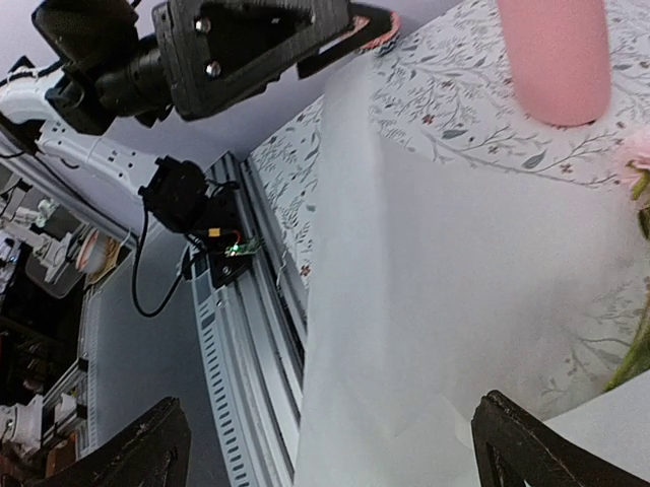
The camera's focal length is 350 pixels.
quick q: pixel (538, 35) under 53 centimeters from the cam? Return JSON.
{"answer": true}
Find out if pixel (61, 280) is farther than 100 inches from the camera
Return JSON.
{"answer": false}
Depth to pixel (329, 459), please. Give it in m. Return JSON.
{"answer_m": 0.274}
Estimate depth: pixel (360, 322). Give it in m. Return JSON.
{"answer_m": 0.334}
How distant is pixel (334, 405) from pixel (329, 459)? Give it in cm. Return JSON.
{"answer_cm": 5.3}
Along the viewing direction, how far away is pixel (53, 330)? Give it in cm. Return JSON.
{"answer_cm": 266.4}
